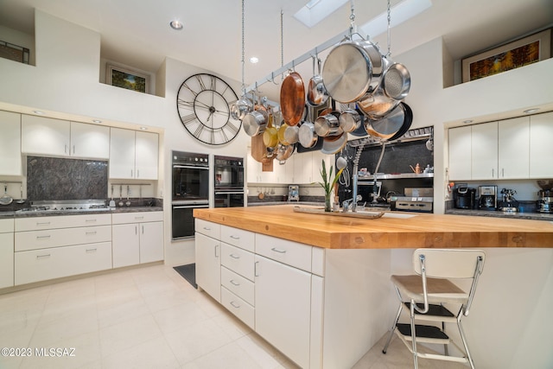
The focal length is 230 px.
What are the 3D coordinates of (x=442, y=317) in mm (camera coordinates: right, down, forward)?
(945, 756, 1312)

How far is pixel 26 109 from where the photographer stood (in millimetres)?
2652

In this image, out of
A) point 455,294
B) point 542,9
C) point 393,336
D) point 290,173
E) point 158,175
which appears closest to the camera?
point 455,294

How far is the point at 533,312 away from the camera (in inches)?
51.4

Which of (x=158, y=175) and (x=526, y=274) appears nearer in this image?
(x=526, y=274)

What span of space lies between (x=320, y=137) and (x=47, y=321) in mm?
2920

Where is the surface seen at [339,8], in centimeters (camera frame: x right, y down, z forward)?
(66, -186, 244)

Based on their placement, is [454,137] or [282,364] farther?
[454,137]

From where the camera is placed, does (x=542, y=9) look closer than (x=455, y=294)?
No

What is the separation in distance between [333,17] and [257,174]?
2.98 meters

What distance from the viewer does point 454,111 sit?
285 cm

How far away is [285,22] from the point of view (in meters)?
2.68

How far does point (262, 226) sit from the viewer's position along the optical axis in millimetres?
1590

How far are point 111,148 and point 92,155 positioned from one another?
253 mm

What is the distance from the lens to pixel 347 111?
1.96 m

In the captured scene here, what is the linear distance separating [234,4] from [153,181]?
2.90 meters

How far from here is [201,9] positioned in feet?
8.21

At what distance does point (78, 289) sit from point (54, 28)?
3057mm

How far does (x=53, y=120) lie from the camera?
2.96 m

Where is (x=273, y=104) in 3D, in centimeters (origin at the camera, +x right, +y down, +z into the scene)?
(-3, -86, 250)

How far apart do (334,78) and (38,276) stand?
378cm

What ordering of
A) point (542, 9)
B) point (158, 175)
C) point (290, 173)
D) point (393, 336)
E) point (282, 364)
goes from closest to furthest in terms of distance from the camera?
point (282, 364) → point (393, 336) → point (542, 9) → point (158, 175) → point (290, 173)

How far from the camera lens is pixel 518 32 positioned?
2.79 metres
